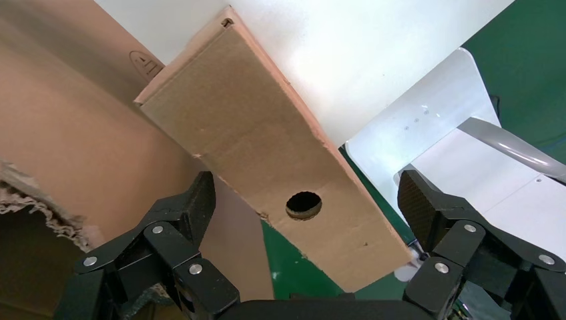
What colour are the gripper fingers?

Black

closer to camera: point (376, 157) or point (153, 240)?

point (153, 240)

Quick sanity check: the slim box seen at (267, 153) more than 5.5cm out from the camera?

yes

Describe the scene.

A long, narrow cardboard box with a round hole near one end sits between the two black gripper fingers. A larger piece of brown cardboard with a torn edge is on the left, and white items, one with a silvery curved bar, are on the right. Parts of a green surface show in the background.

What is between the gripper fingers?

A narrow cardboard box with a round hole is between the gripper fingers.

